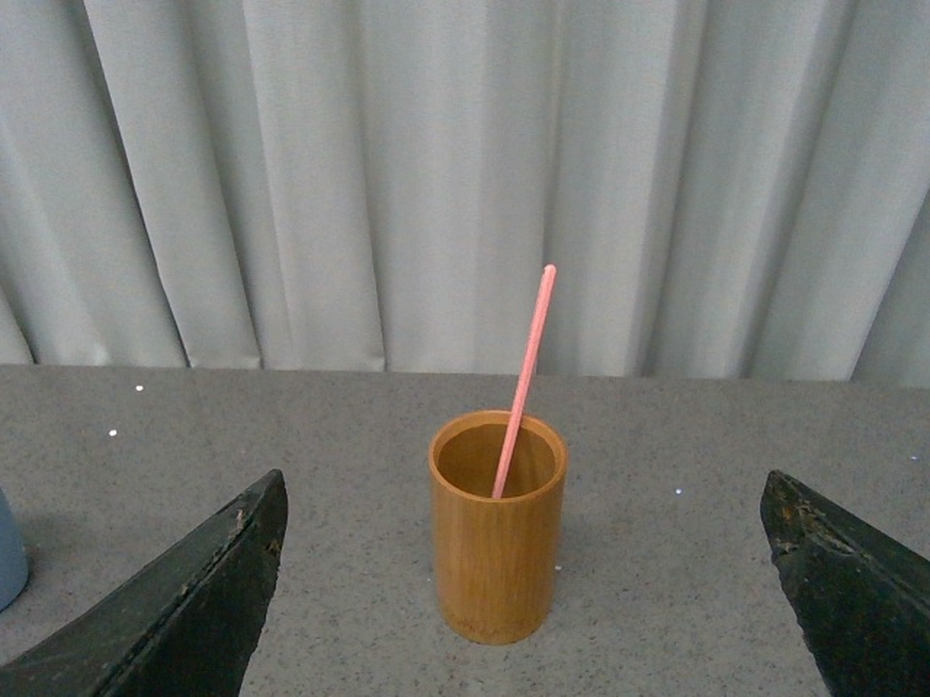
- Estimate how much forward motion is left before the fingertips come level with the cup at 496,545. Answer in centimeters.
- In the pointing direction, the distance still to close between the jaws and the cup at 496,545 is 15.2 centimeters.
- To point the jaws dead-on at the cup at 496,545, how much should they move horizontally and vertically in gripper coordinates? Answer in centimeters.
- Aligning the claw with the cup at 496,545 in gripper coordinates takes 0.9 centimeters right and 18.5 centimeters down.
